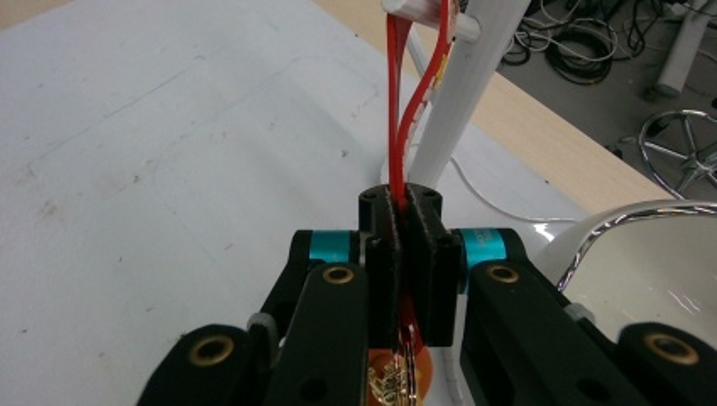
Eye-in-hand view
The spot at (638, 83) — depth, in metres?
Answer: 1.198
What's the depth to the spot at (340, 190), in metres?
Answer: 0.249
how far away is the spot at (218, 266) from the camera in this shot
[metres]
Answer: 0.224
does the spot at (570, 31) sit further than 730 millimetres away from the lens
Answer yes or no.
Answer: Yes.
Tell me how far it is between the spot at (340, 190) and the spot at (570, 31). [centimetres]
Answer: 137.5
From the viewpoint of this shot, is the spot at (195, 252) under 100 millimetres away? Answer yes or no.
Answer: No.
